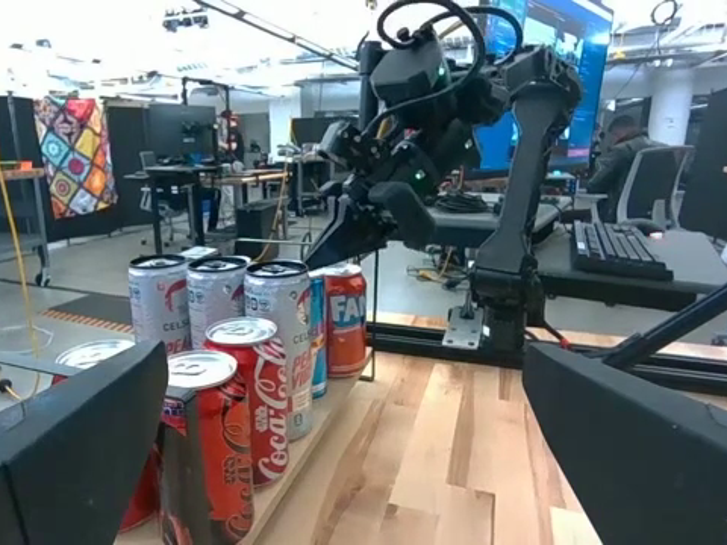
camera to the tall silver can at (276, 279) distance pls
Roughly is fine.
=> 40 cm
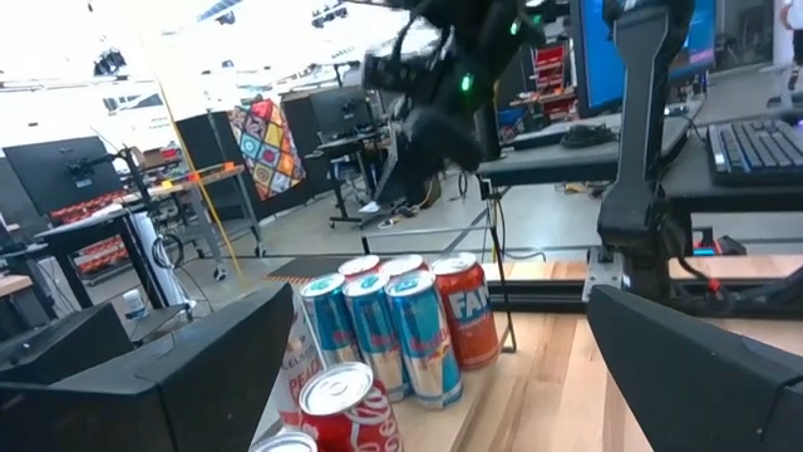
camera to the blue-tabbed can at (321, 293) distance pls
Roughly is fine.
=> 44 cm
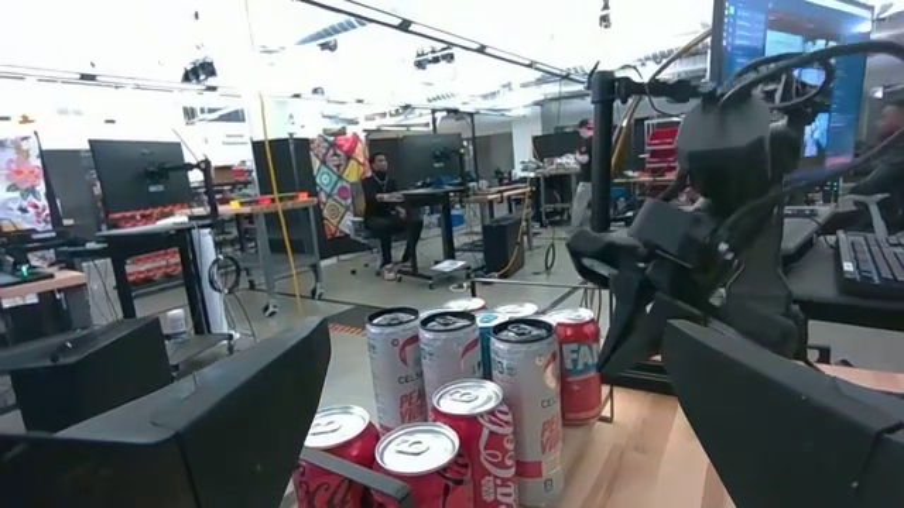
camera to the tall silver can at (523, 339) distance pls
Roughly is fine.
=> 38 cm
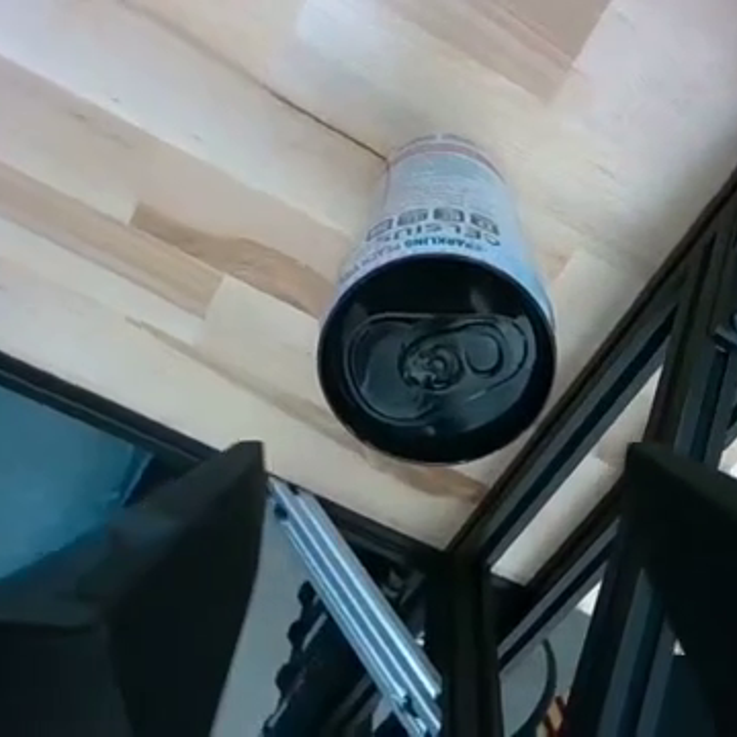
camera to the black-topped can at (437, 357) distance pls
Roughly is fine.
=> 15 cm
